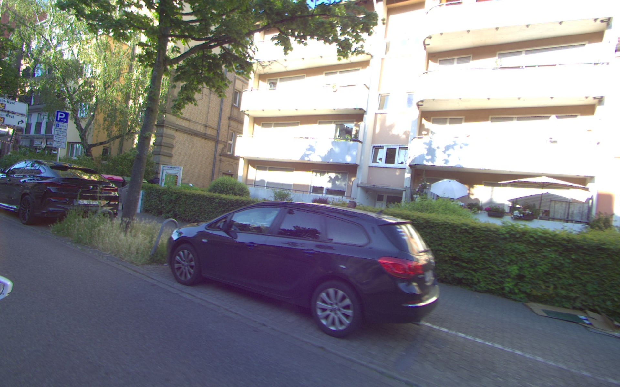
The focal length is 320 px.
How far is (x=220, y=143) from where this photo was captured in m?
25.2

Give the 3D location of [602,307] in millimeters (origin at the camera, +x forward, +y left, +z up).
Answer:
(6061, -5529, -1936)

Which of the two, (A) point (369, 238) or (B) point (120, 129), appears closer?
(A) point (369, 238)

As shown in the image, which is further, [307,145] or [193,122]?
[193,122]

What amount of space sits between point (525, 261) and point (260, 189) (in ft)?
45.8

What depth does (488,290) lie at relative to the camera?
708 cm

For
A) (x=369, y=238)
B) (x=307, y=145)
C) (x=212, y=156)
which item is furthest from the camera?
(x=212, y=156)

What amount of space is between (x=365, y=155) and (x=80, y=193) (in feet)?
40.1

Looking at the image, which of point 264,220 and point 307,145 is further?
point 307,145

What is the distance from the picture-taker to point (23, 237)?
6699 mm

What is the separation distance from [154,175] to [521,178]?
20224 millimetres

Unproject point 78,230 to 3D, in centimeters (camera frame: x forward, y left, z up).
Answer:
(719, 526, -61)

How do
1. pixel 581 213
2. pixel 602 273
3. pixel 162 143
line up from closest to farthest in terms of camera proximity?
1. pixel 602 273
2. pixel 581 213
3. pixel 162 143

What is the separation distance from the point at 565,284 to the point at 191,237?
23.4 feet

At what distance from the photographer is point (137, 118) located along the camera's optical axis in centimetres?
1907

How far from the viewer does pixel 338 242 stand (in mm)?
4039

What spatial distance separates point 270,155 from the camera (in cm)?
1817

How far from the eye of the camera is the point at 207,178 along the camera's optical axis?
81.0ft

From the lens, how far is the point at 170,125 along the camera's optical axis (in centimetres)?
2144

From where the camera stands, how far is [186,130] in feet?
73.8

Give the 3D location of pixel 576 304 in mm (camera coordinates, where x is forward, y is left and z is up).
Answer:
(6239, -5198, -1927)

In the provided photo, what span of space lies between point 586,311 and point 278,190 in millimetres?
15655

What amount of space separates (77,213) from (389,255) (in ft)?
24.9
